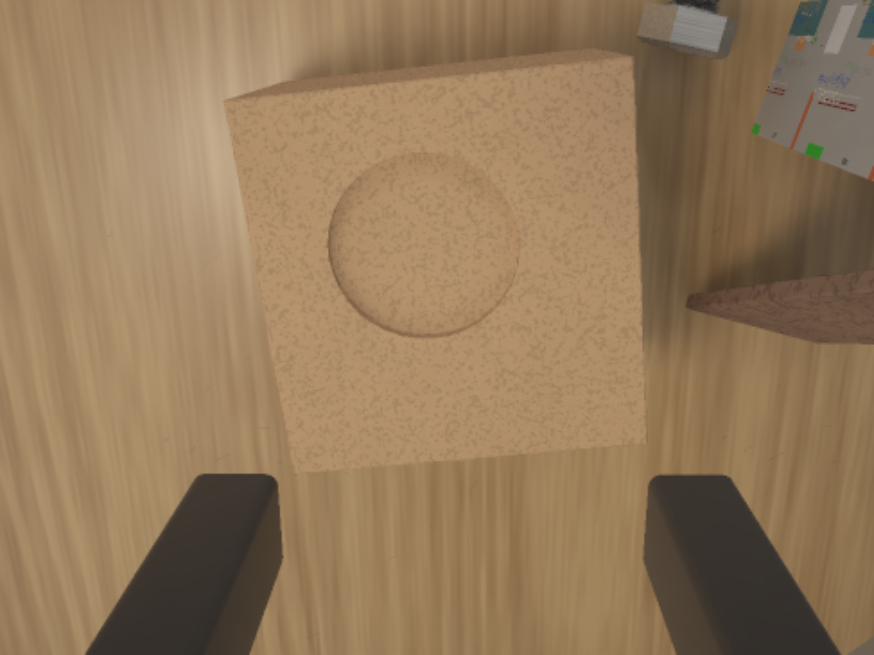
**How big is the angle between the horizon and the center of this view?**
70 deg

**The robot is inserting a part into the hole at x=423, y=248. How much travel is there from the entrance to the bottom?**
0.003 m

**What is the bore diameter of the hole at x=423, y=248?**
0.049 m

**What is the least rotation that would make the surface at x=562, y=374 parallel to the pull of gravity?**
90 deg

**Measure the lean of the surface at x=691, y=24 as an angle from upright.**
90 deg

